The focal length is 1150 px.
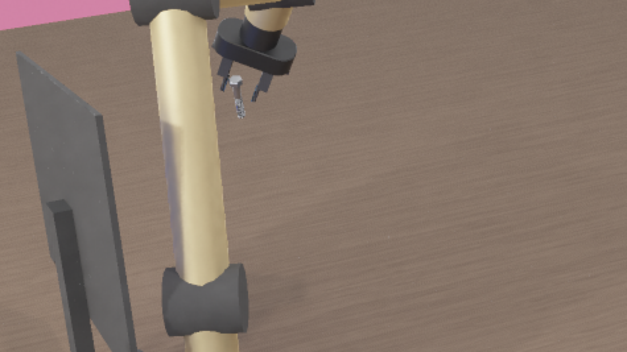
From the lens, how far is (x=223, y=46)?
5.412 feet

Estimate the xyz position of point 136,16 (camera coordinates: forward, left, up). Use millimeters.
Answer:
(1257, 194, 175)

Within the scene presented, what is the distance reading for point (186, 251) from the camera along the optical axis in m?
1.295

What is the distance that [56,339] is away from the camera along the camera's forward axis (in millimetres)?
1756

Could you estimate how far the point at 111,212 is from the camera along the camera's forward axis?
4.040 feet

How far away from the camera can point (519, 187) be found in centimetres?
228.8

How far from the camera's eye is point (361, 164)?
254.8 centimetres

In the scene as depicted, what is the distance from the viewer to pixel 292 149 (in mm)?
2718

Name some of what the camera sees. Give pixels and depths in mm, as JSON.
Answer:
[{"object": "monitor", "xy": [86, 269], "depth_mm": 1453}]

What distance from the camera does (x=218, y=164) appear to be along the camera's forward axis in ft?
4.268

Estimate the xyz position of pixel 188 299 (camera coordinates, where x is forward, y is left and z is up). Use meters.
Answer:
(1.295, 0.142, -0.141)
